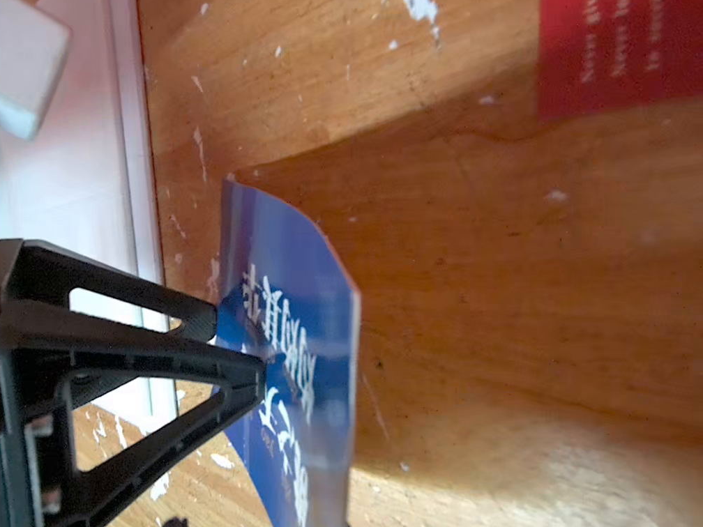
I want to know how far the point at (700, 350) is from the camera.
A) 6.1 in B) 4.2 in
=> B
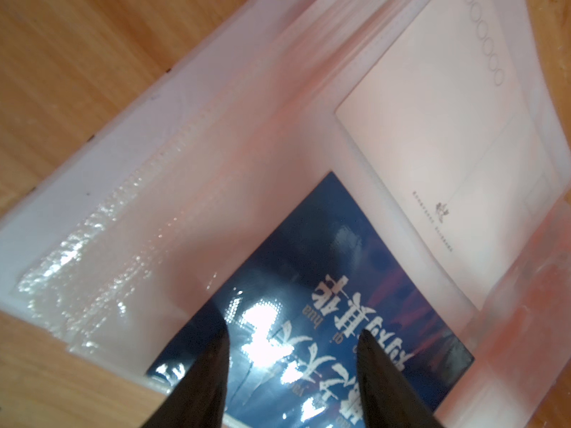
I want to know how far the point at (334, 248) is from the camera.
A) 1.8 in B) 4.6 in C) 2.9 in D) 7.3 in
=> B
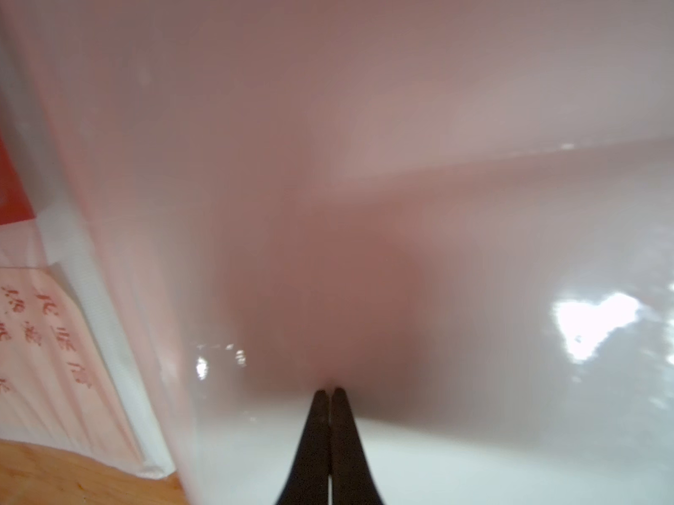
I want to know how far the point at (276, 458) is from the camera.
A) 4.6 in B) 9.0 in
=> A
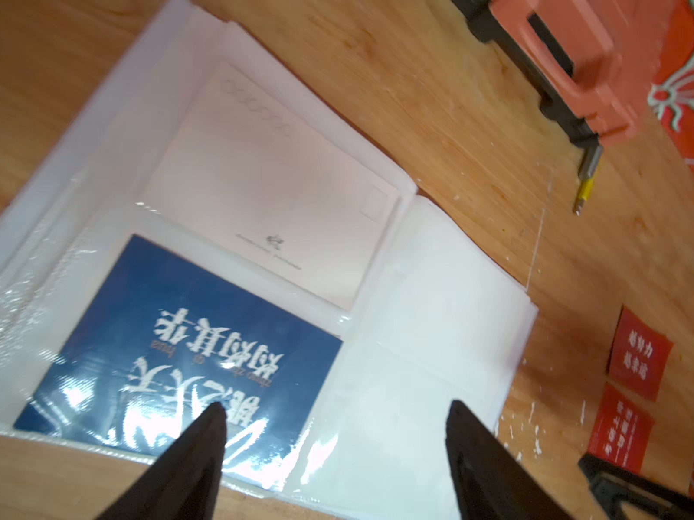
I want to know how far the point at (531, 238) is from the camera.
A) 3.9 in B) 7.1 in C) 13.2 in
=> C
